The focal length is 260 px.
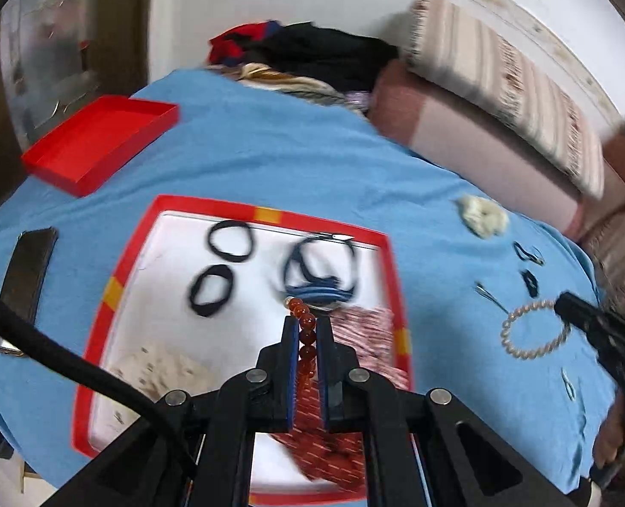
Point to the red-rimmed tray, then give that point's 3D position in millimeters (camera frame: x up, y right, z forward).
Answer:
[389,260], at (-8, 84, 278)

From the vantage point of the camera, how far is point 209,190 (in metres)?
0.30

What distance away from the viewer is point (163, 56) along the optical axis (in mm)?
686

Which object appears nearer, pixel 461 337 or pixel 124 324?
pixel 124 324

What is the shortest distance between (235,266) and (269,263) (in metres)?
0.04

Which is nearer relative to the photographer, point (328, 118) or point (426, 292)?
point (426, 292)

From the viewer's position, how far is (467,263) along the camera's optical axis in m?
0.35

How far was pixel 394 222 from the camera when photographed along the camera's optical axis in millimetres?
353

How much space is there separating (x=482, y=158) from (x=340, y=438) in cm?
65.0

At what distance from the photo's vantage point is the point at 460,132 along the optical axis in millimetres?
495

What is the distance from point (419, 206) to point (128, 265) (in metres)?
0.40

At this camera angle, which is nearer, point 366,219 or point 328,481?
point 328,481

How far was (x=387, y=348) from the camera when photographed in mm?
208

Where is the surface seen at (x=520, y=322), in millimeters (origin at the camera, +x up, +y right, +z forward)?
(-108, 331, 310)

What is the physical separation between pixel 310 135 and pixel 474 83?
378mm

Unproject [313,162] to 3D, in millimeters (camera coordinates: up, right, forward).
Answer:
(138, 3, 382)

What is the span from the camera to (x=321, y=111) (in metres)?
0.47

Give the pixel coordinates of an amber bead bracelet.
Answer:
(302, 317)

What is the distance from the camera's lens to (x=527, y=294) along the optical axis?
348 mm
